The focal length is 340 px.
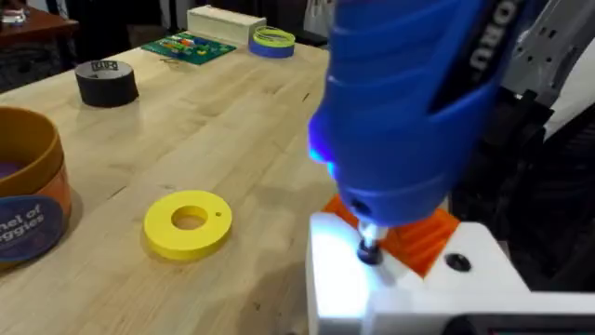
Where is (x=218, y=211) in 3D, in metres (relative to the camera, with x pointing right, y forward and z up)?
(-0.083, 0.371, -0.045)

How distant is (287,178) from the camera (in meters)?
0.463

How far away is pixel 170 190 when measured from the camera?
0.412 metres

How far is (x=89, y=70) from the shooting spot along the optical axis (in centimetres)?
55.1

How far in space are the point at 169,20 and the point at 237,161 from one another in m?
2.400

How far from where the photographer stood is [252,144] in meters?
0.519

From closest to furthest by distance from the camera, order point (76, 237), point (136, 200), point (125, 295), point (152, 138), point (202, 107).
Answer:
1. point (125, 295)
2. point (76, 237)
3. point (136, 200)
4. point (152, 138)
5. point (202, 107)

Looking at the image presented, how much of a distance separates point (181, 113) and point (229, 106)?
8.6 centimetres

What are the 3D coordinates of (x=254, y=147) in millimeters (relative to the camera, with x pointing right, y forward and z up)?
(-62, 512, 35)

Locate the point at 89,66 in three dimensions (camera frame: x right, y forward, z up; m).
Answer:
(-0.340, 0.560, 0.173)

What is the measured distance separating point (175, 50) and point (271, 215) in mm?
573

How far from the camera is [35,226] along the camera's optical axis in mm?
291

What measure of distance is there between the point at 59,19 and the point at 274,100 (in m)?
1.061

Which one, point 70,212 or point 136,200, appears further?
point 136,200

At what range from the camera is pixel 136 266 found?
0.320 meters

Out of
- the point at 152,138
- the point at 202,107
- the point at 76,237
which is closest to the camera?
the point at 76,237

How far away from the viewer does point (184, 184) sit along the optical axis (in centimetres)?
42.4

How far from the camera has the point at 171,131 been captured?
0.518 meters

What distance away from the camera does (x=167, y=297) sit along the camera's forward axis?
300mm

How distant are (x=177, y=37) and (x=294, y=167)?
593 mm

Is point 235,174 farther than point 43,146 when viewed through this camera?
Yes

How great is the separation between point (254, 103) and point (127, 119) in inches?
8.54

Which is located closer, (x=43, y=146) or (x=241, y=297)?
(x=241, y=297)
